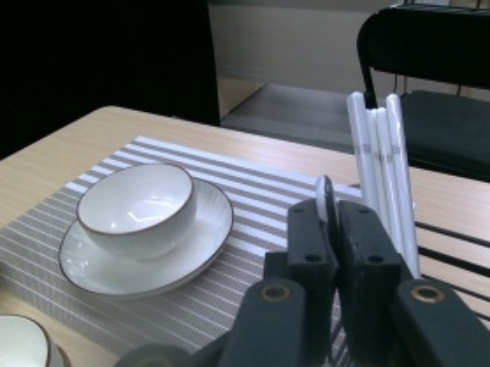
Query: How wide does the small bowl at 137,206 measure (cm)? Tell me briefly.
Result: Around 11 centimeters across.
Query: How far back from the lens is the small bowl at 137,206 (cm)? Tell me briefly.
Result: Maybe 42 centimeters.
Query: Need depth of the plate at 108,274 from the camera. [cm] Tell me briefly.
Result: 39 centimeters.
